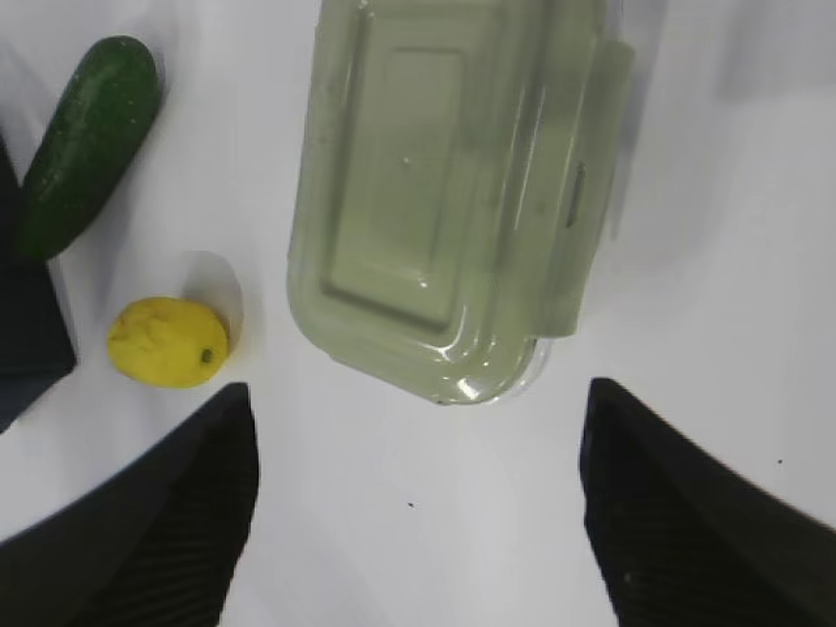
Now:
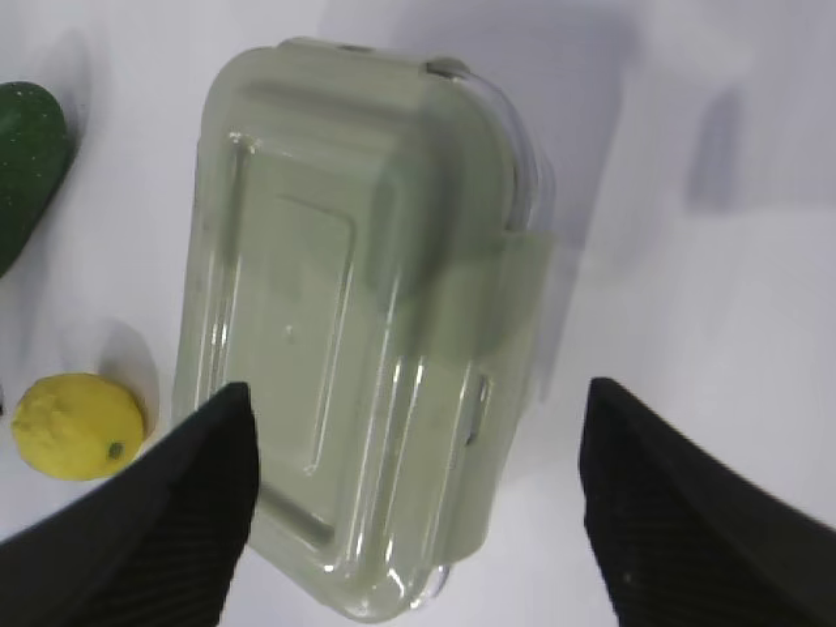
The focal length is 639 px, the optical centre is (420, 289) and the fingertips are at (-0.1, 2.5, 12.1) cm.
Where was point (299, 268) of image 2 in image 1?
[414, 106]
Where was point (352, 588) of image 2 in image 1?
[467, 367]
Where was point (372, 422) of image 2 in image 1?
[485, 212]
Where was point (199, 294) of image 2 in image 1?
[322, 148]
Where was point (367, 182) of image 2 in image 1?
[480, 14]
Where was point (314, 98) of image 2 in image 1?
out of view
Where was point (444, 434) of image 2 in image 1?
[549, 214]
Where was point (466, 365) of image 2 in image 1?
[569, 142]
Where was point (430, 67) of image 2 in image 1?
out of view
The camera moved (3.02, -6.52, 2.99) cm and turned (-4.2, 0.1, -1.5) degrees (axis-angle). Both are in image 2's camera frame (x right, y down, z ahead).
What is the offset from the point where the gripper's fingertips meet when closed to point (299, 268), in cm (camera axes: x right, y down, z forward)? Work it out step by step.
In image 1: (414, 106)
Lens distortion: small
Corrected for the turn = (414, 106) rotated by (4.2, -0.1, 1.5) degrees = (418, 54)
Parallax in y = 54 − 268 = -214 px
Pixels from centre = 54 − 289 = -235 px
Depth = (focal length × move down − pixels from centre × move ahead) / parallax = (639 × (-6.52) − (-235) × 2.99) / (-214) = (-4166.28 − (-702.65)) / (-214) = -3463.63 / (-214) = 16.2 cm
Right of the camera = (x − centre x) × depth / focal length = (299 − 420) × 16.2 / 639 = -3.1 cm
Down from the camera = (y − centre y) × depth / focal length = (268 − 289) × 16.2 / 639 = -0.5 cm
Offset = (right, down, depth) − fingertips = (-3.1, -0.5, 16.2) − (-0.1, 2.5, 12.1) = (-3.0, -3.0, 4.1) cm
Would the fingertips close on that exact spot? no
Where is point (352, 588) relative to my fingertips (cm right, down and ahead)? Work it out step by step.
In image 1: (467, 367)
Lens distortion: small
Corrected for the turn = (467, 367) rotated by (4.2, -0.1, 1.5) degrees = (464, 321)
Parallax in y = 321 − 588 = -267 px
Pixels from centre = 321 − 289 = 32 px
Depth = (focal length × move down − pixels from centre × move ahead) / parallax = (639 × (-6.52) − 32 × 2.99) / (-267) = (-4166.28 − 95.68) / (-267) = -4261.96 / (-267) = 16.0 cm
Right of the camera = (x − centre x) × depth / focal length = (352 − 420) × 16.0 / 639 = -1.7 cm
Down from the camera = (y − centre y) × depth / focal length = (588 − 289) × 16.0 / 639 = 7.5 cm
Offset = (right, down, depth) − fingertips = (-1.7, 7.5, 16.0) − (-0.1, 2.5, 12.1) = (-1.6, 5.0, 3.9) cm
Would the fingertips close on that exact spot? no
